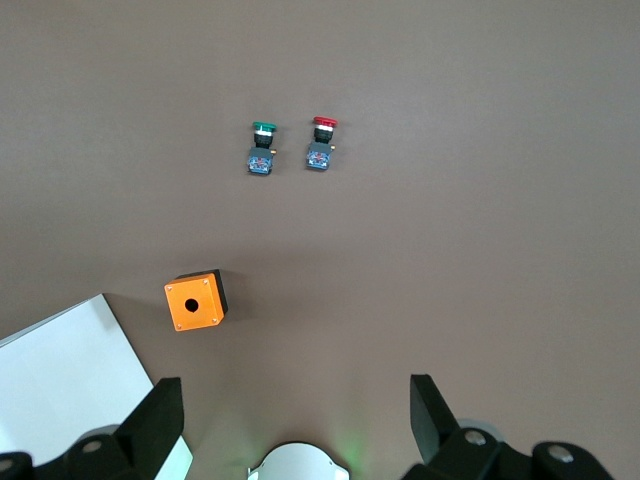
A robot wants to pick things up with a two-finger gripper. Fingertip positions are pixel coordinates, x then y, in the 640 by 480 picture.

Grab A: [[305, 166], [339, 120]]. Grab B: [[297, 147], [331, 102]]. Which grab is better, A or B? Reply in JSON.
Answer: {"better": "A", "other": "slips"}

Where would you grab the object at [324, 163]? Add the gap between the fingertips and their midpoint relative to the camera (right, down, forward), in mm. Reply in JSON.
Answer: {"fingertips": [[305, 140], [338, 147]], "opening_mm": 54, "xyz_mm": [0, -155, 615]}

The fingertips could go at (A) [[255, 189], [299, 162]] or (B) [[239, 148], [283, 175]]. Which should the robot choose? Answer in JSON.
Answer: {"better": "B", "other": "slips"}

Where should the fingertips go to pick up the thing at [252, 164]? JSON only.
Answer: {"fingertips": [[247, 145], [281, 152]]}

